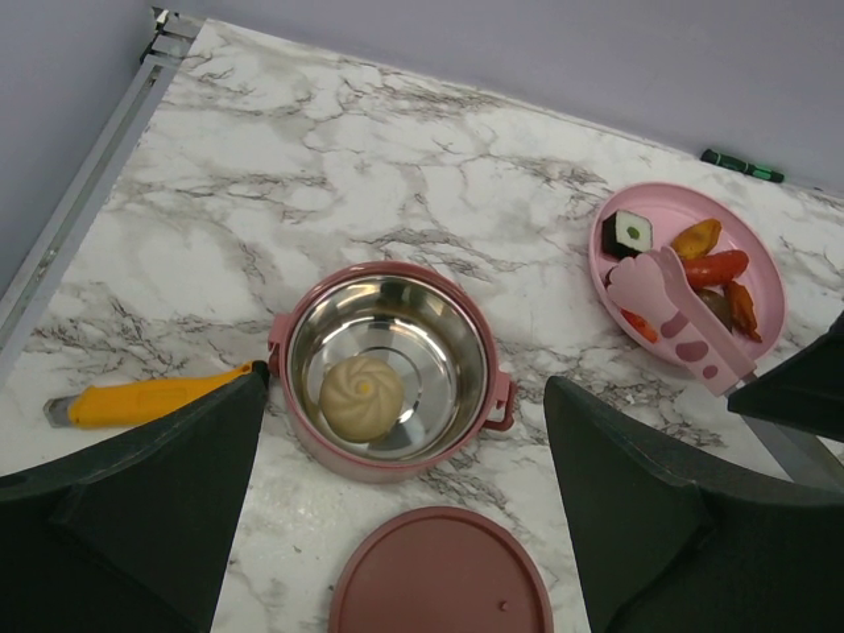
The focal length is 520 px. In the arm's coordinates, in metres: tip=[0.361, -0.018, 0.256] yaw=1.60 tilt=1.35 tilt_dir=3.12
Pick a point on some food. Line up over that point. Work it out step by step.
Food: pixel (361, 394)
Where the gripper would land: (347, 503)
Error right in the image: about 0.003 m
Error up in the image: about 0.064 m
Image right, in the arm's axes = (cos(yaw), sin(yaw)) = (cos(1.60), sin(1.60)) = (-0.029, 1.000)
Image up, in the arm's axes = (-sin(yaw), cos(yaw)) = (-1.000, -0.029)
Move = error right * image right + error up * image up = 0.003 * (-0.029, 1.000) + 0.064 * (-1.000, -0.029) = (-0.064, 0.001) m
Target = tip + move = (0.361, -0.018) + (-0.064, 0.001) = (0.297, -0.017) m
Distance to move = sqrt((-0.064)^2 + 0.001^2) = 0.064 m
Lined up already (within 0.02 m)? 0.064 >= 0.02, so no
